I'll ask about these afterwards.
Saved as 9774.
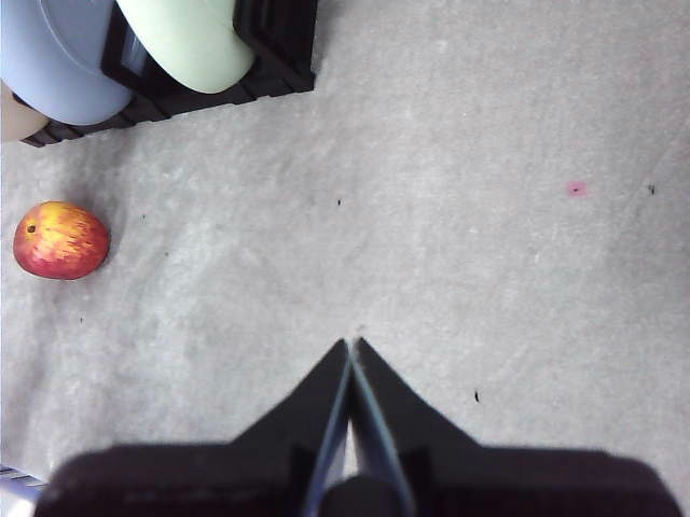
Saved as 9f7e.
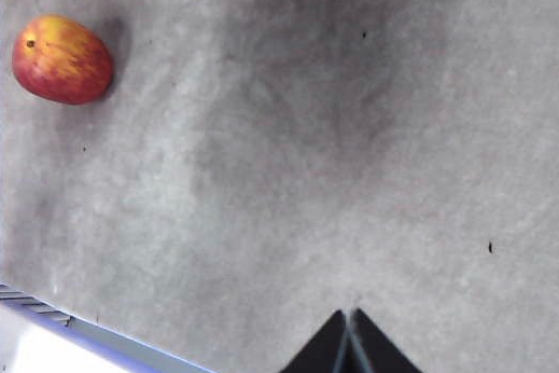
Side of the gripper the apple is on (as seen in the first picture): left
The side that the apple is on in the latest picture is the left.
